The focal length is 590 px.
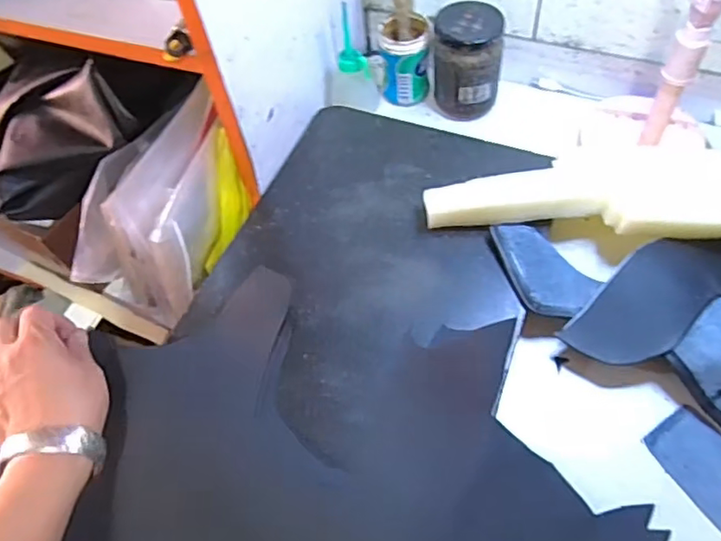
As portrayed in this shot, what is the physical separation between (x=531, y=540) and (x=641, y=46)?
1.489 ft

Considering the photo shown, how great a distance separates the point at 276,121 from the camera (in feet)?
1.781

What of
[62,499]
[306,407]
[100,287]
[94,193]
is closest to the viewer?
[62,499]

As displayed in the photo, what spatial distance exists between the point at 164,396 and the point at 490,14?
16.91 inches

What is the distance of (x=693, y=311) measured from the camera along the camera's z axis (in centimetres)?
42.8

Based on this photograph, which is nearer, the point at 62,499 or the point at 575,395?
the point at 62,499

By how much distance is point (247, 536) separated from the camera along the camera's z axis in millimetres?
393

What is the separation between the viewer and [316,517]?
394 millimetres

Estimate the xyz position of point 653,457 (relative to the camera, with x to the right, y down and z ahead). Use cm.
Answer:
(20.3, 12.9, 41.1)

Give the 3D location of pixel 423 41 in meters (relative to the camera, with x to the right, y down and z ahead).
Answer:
(0.061, -0.222, 0.560)

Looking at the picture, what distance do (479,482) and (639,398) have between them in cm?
14.2

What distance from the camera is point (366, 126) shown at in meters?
0.573

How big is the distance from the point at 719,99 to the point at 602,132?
0.407 ft

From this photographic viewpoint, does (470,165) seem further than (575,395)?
Yes

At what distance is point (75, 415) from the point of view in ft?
1.254

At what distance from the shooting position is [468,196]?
498 mm

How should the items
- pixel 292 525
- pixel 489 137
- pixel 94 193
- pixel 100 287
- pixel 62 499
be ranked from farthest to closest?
1. pixel 100 287
2. pixel 489 137
3. pixel 94 193
4. pixel 292 525
5. pixel 62 499

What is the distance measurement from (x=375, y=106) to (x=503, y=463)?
1.280ft

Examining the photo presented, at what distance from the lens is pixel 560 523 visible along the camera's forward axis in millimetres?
386

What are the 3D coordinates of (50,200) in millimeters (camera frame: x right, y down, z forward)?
(-308, -70, 598)

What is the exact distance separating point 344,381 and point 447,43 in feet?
1.041

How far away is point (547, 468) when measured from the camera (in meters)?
0.406

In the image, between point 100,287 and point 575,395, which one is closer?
point 575,395
